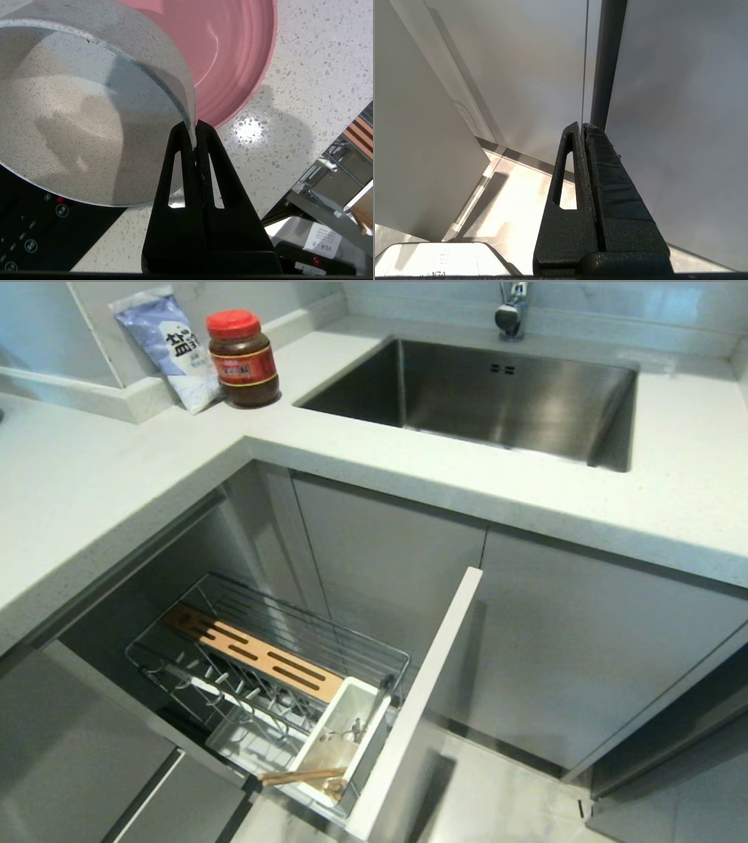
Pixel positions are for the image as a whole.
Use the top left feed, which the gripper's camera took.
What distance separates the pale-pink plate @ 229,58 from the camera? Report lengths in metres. About 0.217 metres
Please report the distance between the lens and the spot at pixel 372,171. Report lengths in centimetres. About 50.3 centimetres
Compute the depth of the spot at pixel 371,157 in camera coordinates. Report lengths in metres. About 0.501 metres
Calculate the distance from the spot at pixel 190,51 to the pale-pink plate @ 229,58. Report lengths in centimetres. About 3.4 centimetres
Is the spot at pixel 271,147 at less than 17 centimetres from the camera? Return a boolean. False
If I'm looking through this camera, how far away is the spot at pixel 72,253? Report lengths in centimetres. About 22.9 centimetres
